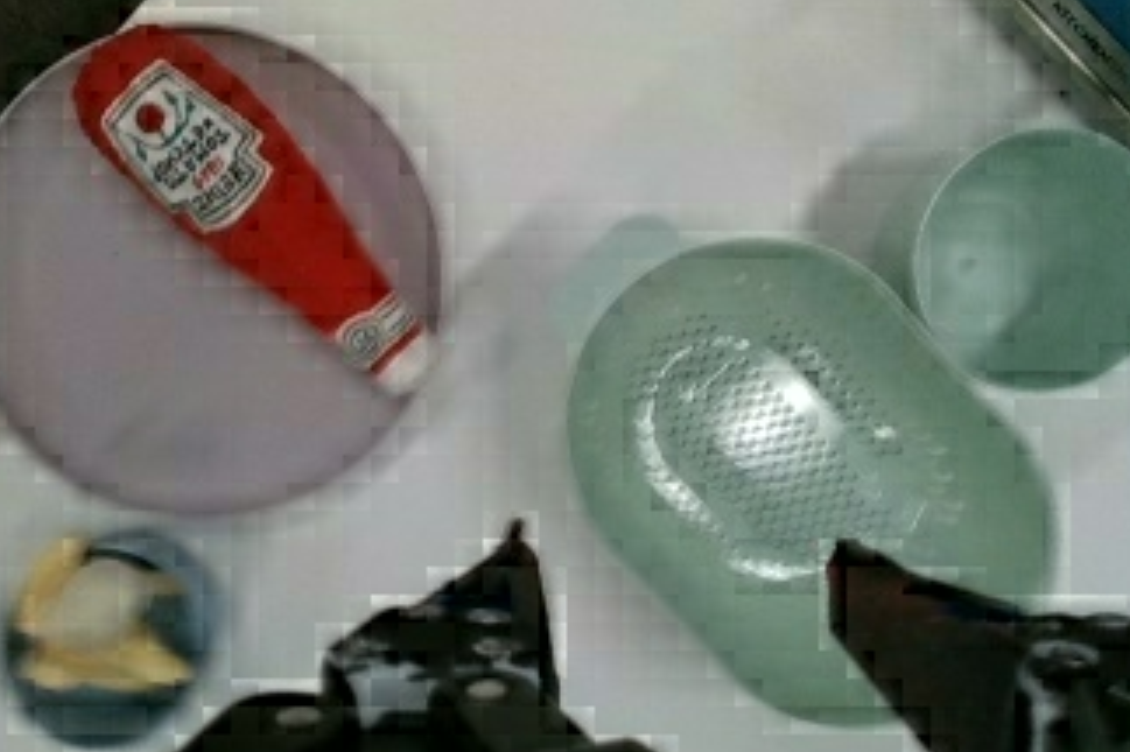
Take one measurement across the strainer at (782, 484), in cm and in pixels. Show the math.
Real span ≈ 17.7 cm
Edge pixels: (659, 594), (934, 350)
Apparent span = sqrt((934 - 659)^2 + (594 - 350)^2) = 368 px
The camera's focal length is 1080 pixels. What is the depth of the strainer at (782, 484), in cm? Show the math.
Depth = focal length * real span / apparent span = 1080 * 17.7 / 368 = 51.9 cm
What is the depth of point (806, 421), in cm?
55.0
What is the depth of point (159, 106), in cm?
52.8
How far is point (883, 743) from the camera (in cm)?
57.6
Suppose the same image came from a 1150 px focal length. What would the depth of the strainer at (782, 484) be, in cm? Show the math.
Depth = focal length * real span / apparent span = 1150 * 17.7 / 368 = 55.3 cm
